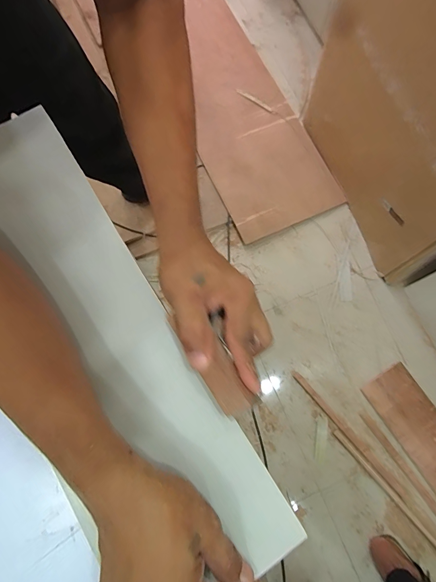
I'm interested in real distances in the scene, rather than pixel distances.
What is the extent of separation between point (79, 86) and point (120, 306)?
0.550m

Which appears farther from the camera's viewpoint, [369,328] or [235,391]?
[369,328]

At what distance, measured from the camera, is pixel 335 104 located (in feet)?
3.737

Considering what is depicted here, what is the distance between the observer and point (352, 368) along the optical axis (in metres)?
1.075

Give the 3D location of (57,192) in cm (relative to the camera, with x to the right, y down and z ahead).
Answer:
(-16.7, -10.2, 34.4)

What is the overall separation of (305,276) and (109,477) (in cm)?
107.4

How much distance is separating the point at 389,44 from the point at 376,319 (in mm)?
801

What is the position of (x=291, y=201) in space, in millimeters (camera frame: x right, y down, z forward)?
(291, -348, 1274)

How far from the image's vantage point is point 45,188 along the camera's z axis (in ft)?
1.135

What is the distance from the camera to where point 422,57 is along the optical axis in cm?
76.8

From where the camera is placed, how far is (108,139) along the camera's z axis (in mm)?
692

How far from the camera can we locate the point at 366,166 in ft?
3.506

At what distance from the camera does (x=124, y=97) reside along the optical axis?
1.061 feet

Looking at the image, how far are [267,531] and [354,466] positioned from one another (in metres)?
0.922

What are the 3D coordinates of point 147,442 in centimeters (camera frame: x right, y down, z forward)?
(-6.0, 13.0, 26.9)

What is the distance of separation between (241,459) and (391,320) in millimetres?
1062

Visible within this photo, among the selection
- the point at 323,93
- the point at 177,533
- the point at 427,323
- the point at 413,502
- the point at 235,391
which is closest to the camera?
the point at 177,533

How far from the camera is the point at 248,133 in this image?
4.486 ft

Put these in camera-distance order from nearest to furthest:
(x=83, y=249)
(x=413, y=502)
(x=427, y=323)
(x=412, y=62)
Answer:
(x=83, y=249)
(x=412, y=62)
(x=413, y=502)
(x=427, y=323)

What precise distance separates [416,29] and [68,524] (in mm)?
1109

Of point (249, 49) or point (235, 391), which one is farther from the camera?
point (249, 49)

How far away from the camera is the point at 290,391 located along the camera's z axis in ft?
3.500

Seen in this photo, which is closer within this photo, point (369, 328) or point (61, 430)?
point (61, 430)
